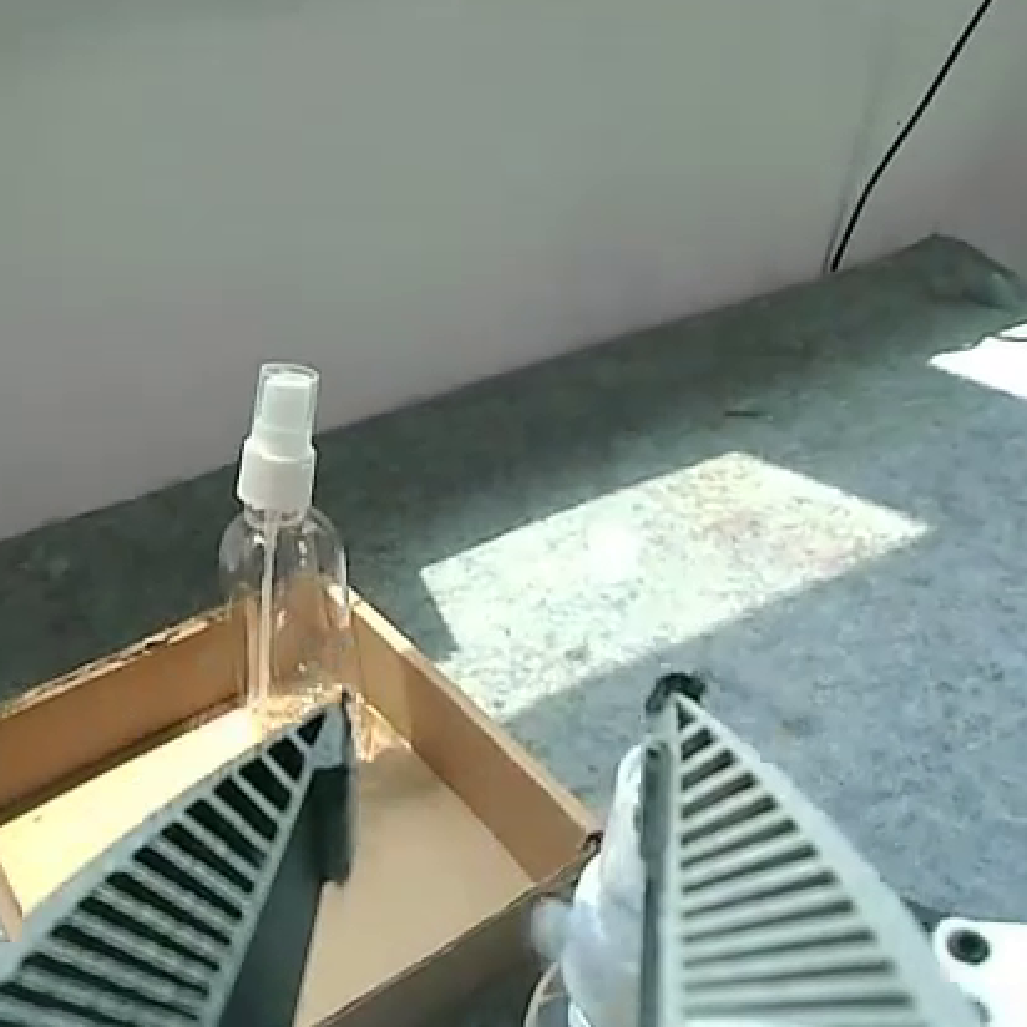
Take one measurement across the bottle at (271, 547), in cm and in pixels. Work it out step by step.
Real size ≈ 3.8 cm
Edges: (220, 555), (338, 537)
Size in the image = sqrt((338 - 220)^2 + (555 - 537)^2) = 119 px
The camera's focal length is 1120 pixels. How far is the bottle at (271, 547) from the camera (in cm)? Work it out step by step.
Depth = focal length * real size / size in the image = 1120 * 3.8 / 119 = 35.8 cm
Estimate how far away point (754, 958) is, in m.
0.09
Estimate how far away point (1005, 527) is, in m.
0.49
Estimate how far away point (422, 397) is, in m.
0.59
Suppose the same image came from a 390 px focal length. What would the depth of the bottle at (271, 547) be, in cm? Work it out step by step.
Depth = focal length * real size / size in the image = 390 * 3.8 / 119 = 12.5 cm
